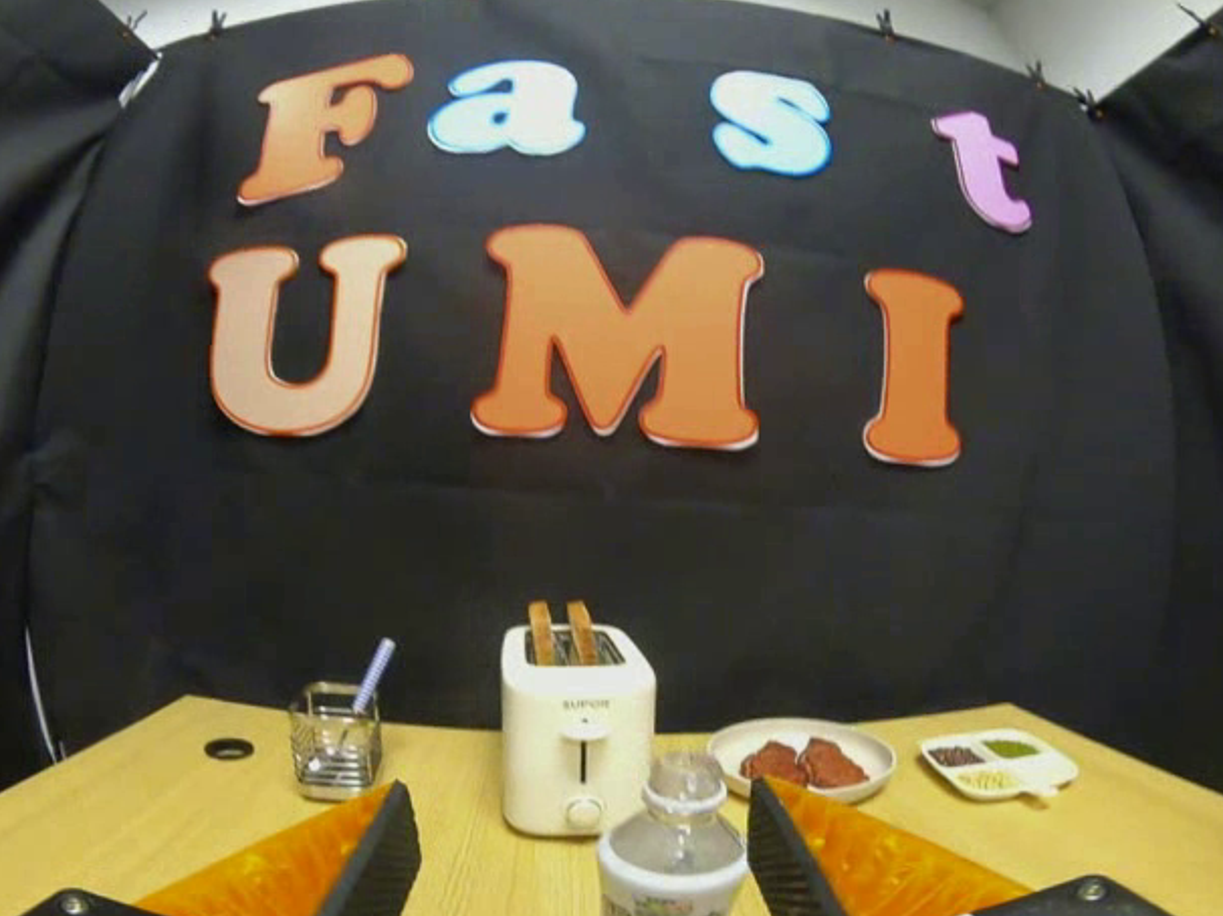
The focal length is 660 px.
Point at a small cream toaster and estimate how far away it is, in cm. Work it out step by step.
Pixel: (580, 709)
Edges: (503, 730), (652, 730)
Apparent size = 652 − 503 = 149 px
Physical size ≈ 11.7 cm
Depth = focal length × physical size ÷ apparent size = 660 × 11.7 ÷ 149 = 51.8 cm
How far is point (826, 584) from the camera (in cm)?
84.1
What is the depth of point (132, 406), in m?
0.797
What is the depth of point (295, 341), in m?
0.813
